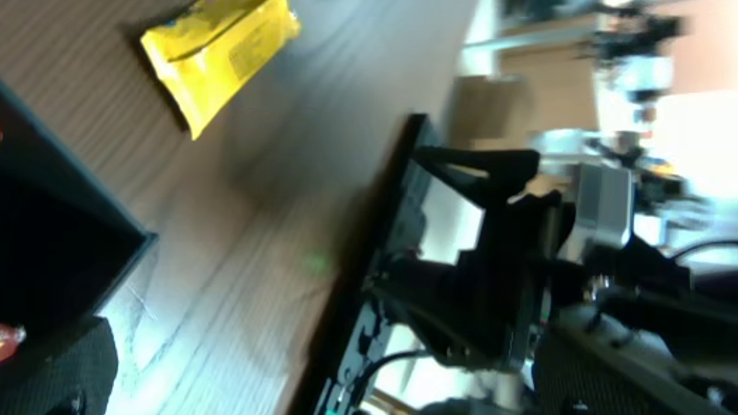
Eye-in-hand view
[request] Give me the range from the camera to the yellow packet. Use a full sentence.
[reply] From the viewpoint of this photo, the yellow packet is 10 inches away.
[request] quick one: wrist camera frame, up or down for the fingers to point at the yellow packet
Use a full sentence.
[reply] To point straight at the yellow packet, the robot's hand shifts in its camera picture up.
